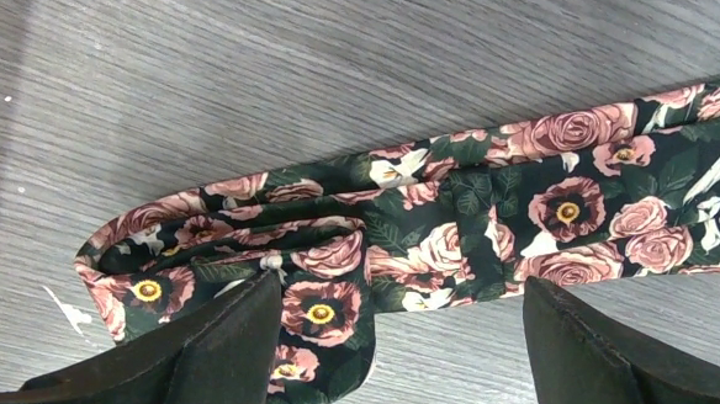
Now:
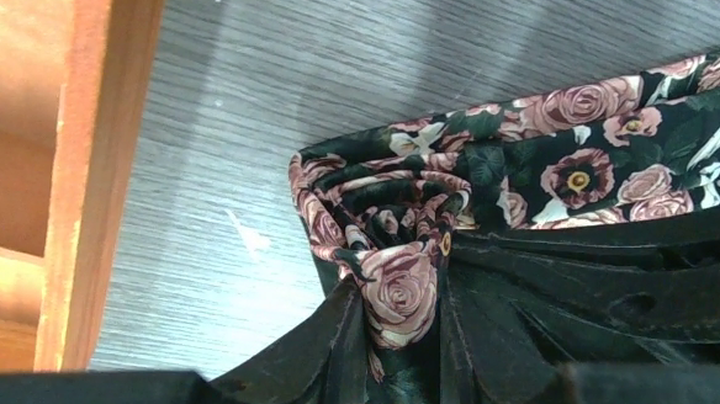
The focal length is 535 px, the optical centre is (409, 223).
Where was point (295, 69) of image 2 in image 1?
[94, 165]
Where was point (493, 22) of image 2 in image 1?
[286, 135]
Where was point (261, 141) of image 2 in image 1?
[69, 226]
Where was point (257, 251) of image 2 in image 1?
[79, 326]
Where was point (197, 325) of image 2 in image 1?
hidden
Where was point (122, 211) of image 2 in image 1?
out of view
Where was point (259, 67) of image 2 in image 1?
[57, 161]
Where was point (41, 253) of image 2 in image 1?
out of view
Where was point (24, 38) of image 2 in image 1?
out of view
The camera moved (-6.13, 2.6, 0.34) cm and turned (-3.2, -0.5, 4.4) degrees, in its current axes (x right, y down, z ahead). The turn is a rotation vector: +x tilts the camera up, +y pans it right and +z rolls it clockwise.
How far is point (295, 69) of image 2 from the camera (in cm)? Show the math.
Match in image 1: (94, 165)
Lens distortion: small
With the camera's turn undone = (94, 165) rotated by (3.2, 0.5, -4.4) degrees = (94, 159)
Disparity in x = 94 - 295 = -201 px
Pixels from centre = 94 - 409 = -315 px
Depth = (focal length × move right - pixels from centre × move ahead) / disparity = (535 × (-6.13) - (-315) × 0.34) / (-201) = (-3279.55 - (-107.1)) / (-201) = -3172.45 / (-201) = 15.8 cm
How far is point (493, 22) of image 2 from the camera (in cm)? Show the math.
Match in image 1: (286, 135)
Lens distortion: small
With the camera's turn undone = (286, 135) rotated by (3.2, 0.5, -4.4) degrees = (282, 114)
Disparity in x = 282 - 493 = -211 px
Pixels from centre = 282 - 409 = -127 px
Depth = (focal length × move right - pixels from centre × move ahead) / disparity = (535 × (-6.13) - (-127) × 0.34) / (-211) = (-3279.55 - (-43.18)) / (-211) = -3236.37 / (-211) = 15.3 cm
